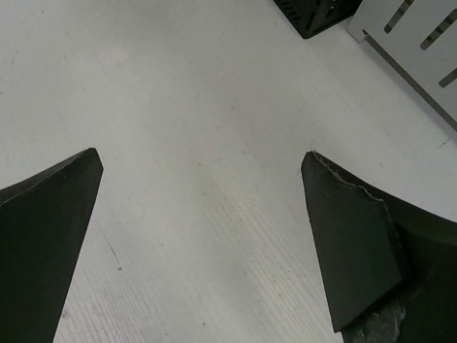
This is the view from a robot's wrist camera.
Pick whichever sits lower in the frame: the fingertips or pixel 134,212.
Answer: Pixel 134,212.
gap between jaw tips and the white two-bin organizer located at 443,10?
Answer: ~21.9 cm.
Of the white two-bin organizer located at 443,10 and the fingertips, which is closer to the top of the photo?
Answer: The white two-bin organizer located at 443,10.
